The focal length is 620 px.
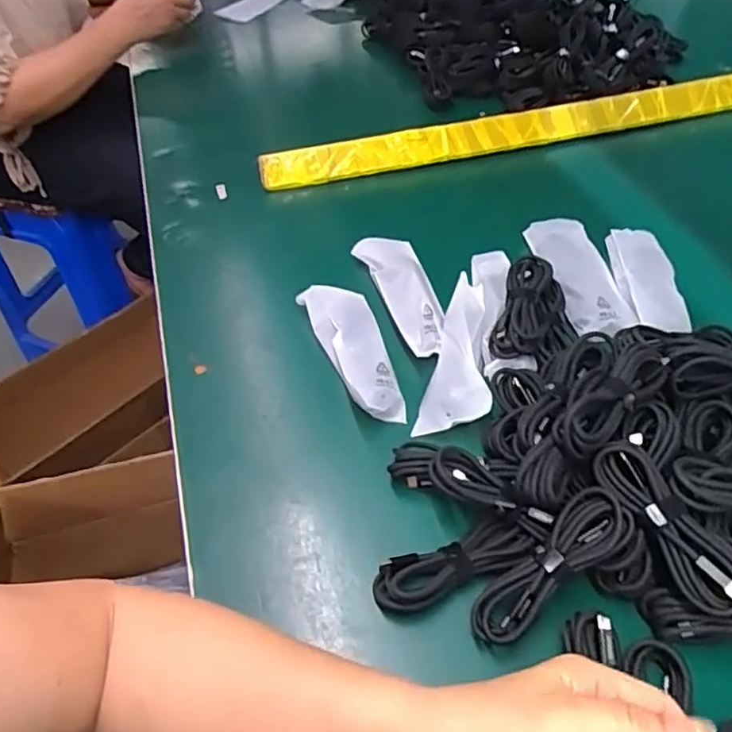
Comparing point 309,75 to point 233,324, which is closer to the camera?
point 233,324

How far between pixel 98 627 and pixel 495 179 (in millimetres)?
642

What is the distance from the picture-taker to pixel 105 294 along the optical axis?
4.056 ft

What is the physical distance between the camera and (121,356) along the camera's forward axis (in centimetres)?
109.2

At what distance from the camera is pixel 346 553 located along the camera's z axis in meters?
0.42

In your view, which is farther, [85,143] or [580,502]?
[85,143]

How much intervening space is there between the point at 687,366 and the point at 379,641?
0.27m

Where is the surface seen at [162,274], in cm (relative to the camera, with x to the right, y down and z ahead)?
(-20.3, -9.2, 60.8)

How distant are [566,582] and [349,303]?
27.3 centimetres

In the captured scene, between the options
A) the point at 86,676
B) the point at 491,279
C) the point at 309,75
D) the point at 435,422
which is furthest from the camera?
the point at 309,75

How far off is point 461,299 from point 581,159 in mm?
357

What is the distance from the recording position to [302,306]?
55.9cm

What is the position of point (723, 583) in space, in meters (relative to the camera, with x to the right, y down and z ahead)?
(0.192, 0.117, 0.338)

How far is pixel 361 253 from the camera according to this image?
592 millimetres

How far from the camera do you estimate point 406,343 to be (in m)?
0.51

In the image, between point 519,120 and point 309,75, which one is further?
point 309,75

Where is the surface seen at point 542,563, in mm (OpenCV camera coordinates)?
(104, 116, 368)

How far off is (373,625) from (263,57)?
954mm

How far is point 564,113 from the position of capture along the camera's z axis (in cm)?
73.6

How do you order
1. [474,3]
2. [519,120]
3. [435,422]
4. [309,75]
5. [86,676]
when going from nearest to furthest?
1. [86,676]
2. [435,422]
3. [519,120]
4. [474,3]
5. [309,75]

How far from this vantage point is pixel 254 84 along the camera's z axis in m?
1.03

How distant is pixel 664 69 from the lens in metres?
0.82

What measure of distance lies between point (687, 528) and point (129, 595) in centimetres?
31.7
